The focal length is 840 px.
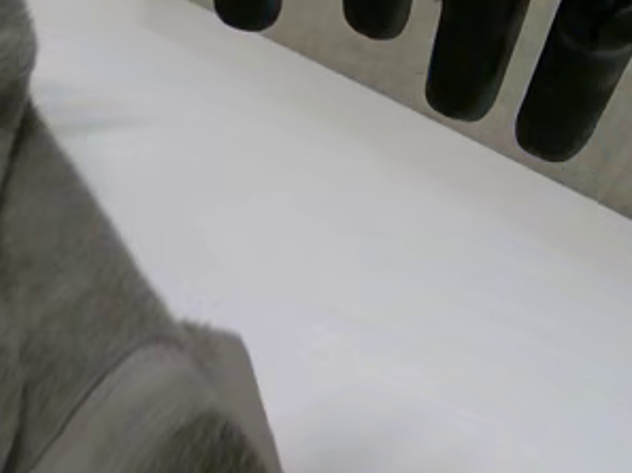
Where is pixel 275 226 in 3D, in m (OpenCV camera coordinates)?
(-0.025, -0.005, 0.500)

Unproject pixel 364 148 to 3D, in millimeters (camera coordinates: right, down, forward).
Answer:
(37, -69, 687)

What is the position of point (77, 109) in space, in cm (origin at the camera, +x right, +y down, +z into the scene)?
(-16.4, -8.7, 57.4)

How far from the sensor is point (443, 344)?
1.439ft

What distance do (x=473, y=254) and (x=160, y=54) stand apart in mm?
356

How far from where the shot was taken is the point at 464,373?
1.378 ft

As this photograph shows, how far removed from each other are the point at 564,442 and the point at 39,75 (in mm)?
441

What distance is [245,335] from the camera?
15.25 inches

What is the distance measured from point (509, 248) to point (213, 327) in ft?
0.892

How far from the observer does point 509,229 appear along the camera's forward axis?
619mm

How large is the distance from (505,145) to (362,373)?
448 mm

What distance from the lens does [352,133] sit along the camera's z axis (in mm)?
712

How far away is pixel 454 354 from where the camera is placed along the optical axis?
43.4 centimetres

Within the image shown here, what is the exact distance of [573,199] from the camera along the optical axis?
2.410 ft

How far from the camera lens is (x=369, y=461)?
339 mm

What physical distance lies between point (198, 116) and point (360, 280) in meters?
0.229

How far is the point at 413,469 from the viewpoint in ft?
1.126
